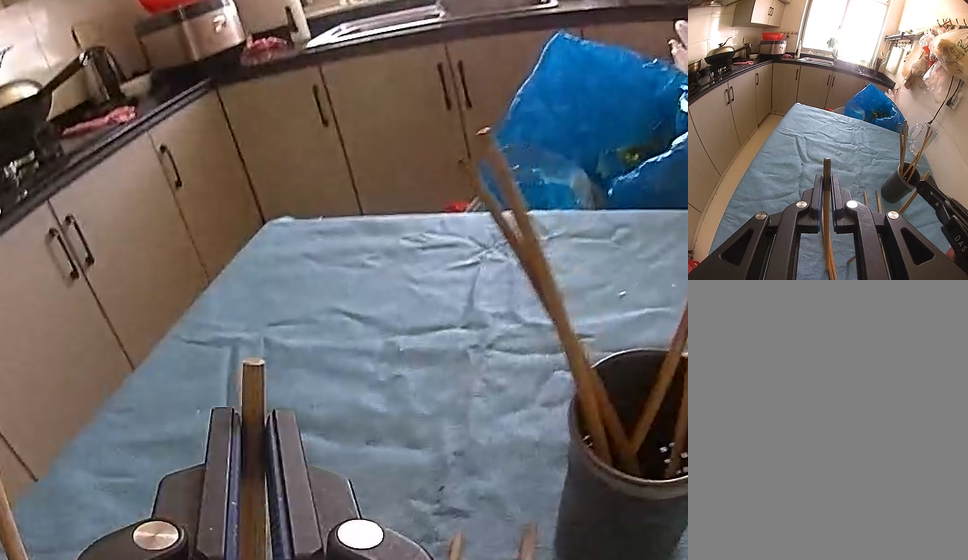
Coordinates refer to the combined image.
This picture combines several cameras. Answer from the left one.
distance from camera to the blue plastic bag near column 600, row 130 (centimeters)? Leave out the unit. 75.0
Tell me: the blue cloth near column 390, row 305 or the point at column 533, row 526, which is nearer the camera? point at column 533, row 526
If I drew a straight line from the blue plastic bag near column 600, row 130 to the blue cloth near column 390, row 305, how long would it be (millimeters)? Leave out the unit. 490
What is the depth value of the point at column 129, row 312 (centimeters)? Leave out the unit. 129.7
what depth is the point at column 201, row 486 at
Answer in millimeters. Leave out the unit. 90
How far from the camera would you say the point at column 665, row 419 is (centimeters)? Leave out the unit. 24.4
